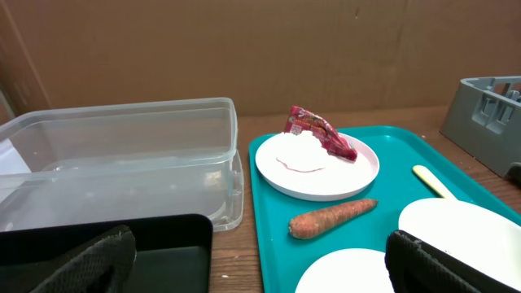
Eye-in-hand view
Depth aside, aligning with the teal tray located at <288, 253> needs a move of 3.0 centimetres right and 15.4 centimetres down.
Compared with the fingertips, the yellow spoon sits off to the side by 23.3 centimetres right.
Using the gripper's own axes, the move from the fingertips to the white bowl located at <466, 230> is 21.2 centimetres right, 12.4 centimetres down and 13.4 centimetres forward.
